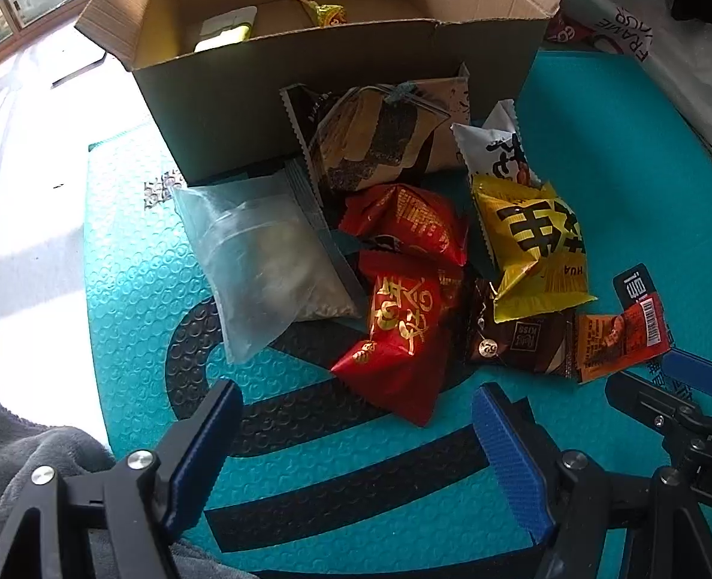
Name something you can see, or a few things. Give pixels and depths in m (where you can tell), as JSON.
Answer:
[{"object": "grey fleece cloth", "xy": [44, 458]}, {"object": "red snack bag", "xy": [403, 332], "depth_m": 0.154}, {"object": "brown chocolate packet", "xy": [516, 344], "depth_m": 0.165}, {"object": "yellow packet", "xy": [534, 242], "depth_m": 0.148}, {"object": "open cardboard box", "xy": [355, 62], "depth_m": 0.150}, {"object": "teal mat", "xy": [133, 266], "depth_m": 0.182}]

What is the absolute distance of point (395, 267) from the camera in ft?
0.560

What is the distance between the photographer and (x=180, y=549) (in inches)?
4.98

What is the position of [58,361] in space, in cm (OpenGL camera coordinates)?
(-17.7, -4.3, -16.3)

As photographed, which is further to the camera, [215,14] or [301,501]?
[215,14]

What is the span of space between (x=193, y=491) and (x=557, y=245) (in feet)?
0.554

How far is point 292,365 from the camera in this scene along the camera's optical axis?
0.168 meters

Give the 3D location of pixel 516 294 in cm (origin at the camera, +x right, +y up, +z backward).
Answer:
(7.3, -0.3, -15.7)

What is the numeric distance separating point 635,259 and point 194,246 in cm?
26.3

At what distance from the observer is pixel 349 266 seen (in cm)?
18.5

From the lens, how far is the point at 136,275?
18.0cm

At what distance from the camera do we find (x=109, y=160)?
0.683ft

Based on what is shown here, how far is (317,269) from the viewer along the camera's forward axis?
0.555 feet

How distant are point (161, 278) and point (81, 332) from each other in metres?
0.063

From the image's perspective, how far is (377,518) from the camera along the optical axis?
14.6 centimetres

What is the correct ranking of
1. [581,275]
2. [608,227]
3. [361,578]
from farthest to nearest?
[608,227], [581,275], [361,578]

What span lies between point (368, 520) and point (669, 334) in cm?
22.0

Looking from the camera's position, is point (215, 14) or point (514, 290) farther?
point (215, 14)
